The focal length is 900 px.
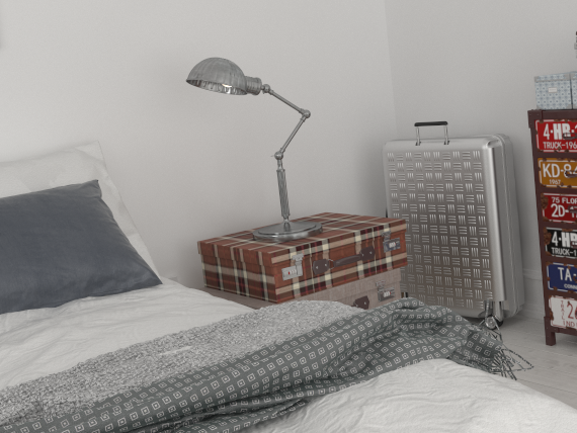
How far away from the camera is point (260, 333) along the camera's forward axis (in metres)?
2.10

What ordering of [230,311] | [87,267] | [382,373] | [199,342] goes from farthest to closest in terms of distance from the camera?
[87,267]
[230,311]
[199,342]
[382,373]

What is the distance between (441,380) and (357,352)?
0.20m

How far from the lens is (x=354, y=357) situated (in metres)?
1.86

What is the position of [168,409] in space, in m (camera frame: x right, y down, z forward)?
(-0.21, 0.34, 1.64)

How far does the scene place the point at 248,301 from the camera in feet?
10.7

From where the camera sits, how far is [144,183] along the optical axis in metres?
3.65

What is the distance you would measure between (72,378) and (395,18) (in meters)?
2.87

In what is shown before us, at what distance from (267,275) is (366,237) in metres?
0.44

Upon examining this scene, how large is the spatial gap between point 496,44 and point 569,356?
1366 millimetres

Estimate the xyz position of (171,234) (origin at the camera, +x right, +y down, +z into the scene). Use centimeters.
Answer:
(-47, 7, 373)

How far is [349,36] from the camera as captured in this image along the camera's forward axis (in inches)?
166

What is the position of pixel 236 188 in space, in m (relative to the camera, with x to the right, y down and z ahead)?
(-0.22, -0.12, 3.90)

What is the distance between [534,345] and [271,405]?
205cm

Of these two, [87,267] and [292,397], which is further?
[87,267]

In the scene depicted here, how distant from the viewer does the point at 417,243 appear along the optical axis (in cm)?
398

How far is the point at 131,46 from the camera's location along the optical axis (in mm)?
3574

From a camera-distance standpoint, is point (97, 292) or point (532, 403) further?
point (97, 292)

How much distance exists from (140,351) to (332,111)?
7.52ft

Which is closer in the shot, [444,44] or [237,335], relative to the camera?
[237,335]

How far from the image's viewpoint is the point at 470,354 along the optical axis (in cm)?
199

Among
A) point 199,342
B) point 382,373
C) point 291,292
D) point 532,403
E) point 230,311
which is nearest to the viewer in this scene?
point 532,403

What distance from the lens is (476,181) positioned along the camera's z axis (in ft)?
12.1
